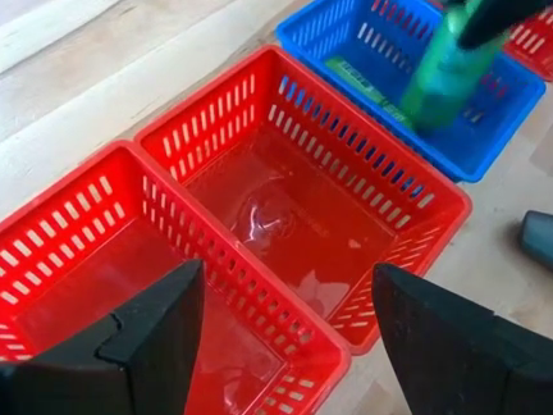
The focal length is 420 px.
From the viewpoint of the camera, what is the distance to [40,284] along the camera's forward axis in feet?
0.69

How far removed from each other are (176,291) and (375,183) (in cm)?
20.0

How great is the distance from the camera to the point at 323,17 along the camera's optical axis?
0.962ft

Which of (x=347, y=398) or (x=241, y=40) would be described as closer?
(x=347, y=398)

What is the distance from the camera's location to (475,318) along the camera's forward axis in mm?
76

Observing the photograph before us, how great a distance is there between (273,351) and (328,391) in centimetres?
6.1

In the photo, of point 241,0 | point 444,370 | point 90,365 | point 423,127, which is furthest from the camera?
point 241,0

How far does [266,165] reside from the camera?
0.922ft

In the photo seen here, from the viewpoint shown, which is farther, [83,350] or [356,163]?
[356,163]

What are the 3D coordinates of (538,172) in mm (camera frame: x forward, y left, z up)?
(329, -201, 27)

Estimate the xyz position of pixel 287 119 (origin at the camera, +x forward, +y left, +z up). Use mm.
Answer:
(279, -7, 59)

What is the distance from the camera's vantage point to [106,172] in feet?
0.66

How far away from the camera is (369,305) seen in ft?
0.72

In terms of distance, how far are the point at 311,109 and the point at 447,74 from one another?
85 mm

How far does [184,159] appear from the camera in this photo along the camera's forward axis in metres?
0.25

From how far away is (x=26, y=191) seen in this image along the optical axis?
0.796 feet

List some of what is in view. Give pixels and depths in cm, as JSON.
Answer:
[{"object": "red baskets", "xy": [222, 228], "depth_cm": 19.2}]

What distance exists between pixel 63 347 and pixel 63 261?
6.91 inches
